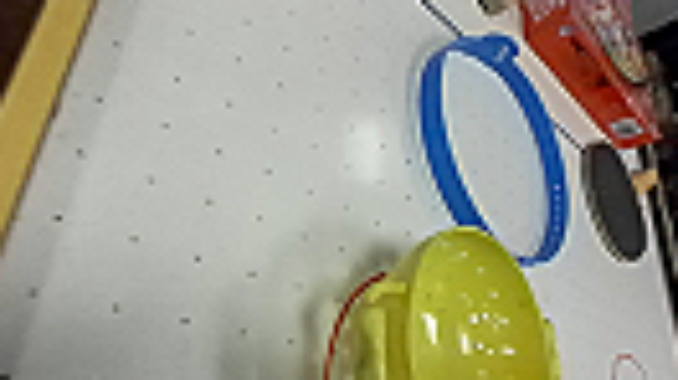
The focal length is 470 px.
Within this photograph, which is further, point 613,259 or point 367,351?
point 613,259

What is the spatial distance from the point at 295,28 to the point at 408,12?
13.7cm

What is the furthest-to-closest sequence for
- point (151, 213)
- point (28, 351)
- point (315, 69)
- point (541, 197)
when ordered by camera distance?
1. point (541, 197)
2. point (315, 69)
3. point (151, 213)
4. point (28, 351)

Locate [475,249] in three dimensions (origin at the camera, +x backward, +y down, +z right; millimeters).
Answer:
(-250, 32, 74)

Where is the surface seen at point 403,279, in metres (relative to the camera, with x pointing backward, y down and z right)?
(-0.197, 0.038, 0.027)

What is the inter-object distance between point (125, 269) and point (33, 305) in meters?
0.030

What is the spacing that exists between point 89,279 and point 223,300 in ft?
0.167

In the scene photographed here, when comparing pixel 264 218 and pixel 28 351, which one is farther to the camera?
pixel 264 218

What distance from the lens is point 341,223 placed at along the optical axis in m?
0.253

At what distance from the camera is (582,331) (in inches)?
16.71

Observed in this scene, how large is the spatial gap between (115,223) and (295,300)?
0.085 meters

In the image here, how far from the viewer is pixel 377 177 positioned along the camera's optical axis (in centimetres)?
28.5

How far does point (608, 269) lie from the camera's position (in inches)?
20.16

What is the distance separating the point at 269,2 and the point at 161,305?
0.180m

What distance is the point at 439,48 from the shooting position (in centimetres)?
38.8

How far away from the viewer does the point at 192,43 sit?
0.226 metres

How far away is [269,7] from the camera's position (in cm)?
27.1

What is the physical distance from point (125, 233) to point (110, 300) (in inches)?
0.99

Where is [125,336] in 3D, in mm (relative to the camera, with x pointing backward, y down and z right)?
(-167, 52, -76)

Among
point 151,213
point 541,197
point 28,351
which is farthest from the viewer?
point 541,197

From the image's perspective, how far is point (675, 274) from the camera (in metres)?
0.639

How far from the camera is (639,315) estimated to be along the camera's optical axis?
0.531 metres
